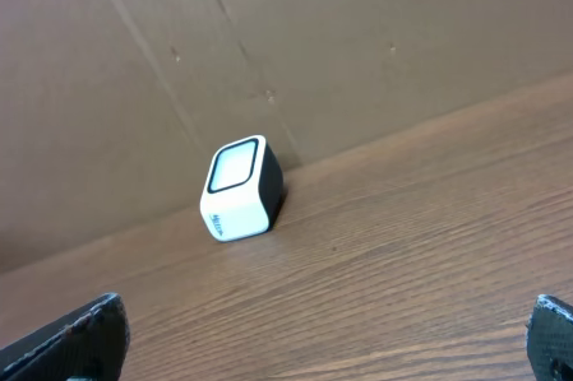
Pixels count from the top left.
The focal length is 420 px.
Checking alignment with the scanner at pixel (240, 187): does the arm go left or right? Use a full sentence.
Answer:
The scanner at pixel (240, 187) lies to the gripper's left.
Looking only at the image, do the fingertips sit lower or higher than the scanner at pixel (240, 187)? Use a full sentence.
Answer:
The fingertips are lower in the image.
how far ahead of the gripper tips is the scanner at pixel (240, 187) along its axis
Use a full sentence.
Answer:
The gripper's remaining advance to be level with the scanner at pixel (240, 187) is 388 millimeters.
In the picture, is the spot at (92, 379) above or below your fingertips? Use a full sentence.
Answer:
In the picture, the spot at (92, 379) is below the fingertips.
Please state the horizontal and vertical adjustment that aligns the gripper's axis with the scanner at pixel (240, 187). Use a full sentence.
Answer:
In the gripper's own frame, pointing the fingers straight at the scanner at pixel (240, 187) calls for a shift of 109 millimeters to the left and 171 millimeters down.
